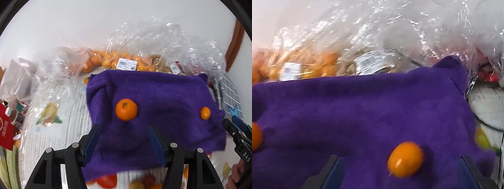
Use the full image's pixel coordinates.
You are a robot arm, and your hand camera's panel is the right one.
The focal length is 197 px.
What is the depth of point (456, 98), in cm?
23.2
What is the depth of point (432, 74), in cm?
26.2
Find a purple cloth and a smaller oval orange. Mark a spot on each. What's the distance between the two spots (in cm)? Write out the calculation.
Purple cloth: at (357, 133), depth: about 23.9 cm
Smaller oval orange: at (404, 158), depth: about 18.2 cm
Offset across the image: about 5.9 cm
Depth offset = 23.9 - 18.2 = 5.7 cm
Total distance = sqrt(offset across the image^2 + depth offset^2) = sqrt(5.9^2 + 5.7^2) = 8.2 cm
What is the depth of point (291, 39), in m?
0.333
